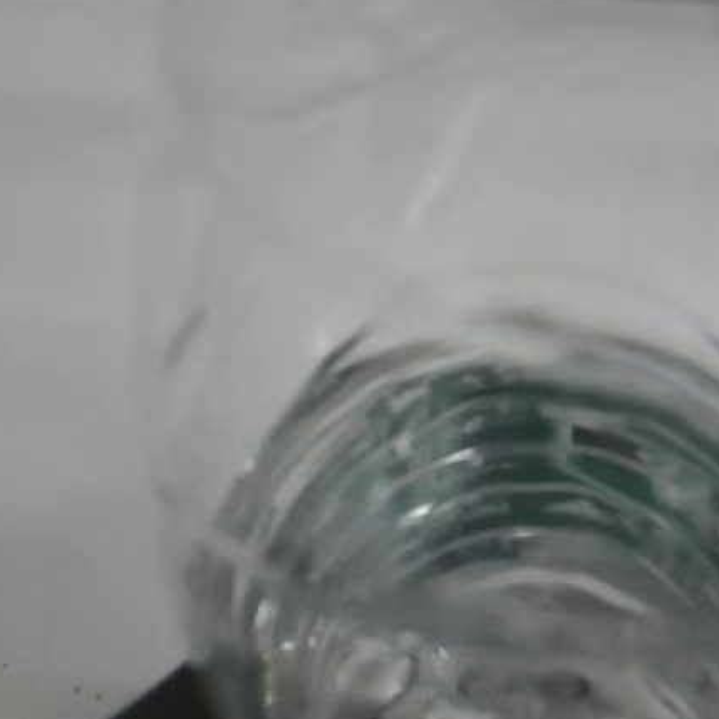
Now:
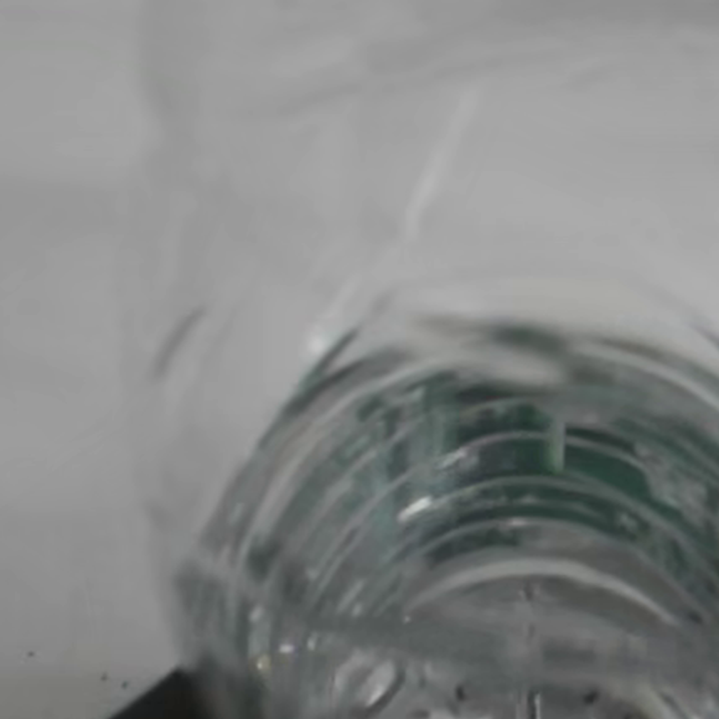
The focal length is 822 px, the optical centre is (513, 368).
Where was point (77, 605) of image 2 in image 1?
[71, 613]
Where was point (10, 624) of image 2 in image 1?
[3, 631]
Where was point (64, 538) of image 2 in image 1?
[59, 546]
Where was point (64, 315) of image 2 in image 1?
[64, 326]
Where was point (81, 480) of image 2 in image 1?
[77, 488]
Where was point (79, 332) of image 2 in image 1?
[79, 342]
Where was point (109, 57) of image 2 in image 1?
[115, 74]
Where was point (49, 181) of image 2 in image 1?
[52, 194]
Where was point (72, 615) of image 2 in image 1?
[65, 623]
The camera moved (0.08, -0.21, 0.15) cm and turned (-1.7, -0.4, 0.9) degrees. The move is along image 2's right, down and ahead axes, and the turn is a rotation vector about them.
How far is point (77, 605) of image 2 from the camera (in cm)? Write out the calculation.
Match in image 1: (71, 613)
Lens distortion: small
With the camera's turn undone = (71, 613) rotated by (1.7, 0.4, -0.9) degrees = (86, 593)
Disparity in y = 593 − 605 = -12 px
Pixels from centre = 593 − 368 = 225 px
Depth = (focal length × move down − pixels from centre × move ahead) / disparity = (822 × (-0.21) − 225 × 0.15) / (-12) = (-172.62 − 33.75) / (-12) = -206.37 / (-12) = 17.2 cm
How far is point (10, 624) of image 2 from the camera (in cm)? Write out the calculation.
Match in image 1: (3, 631)
Lens distortion: small
With the camera's turn undone = (3, 631) rotated by (1.7, 0.4, -0.9) degrees = (19, 611)
Disparity in y = 611 − 624 = -13 px
Pixels from centre = 611 − 368 = 243 px
Depth = (focal length × move down − pixels from centre × move ahead) / disparity = (822 × (-0.21) − 243 × 0.15) / (-13) = (-172.62 − 36.45) / (-13) = -209.07 / (-13) = 16.1 cm
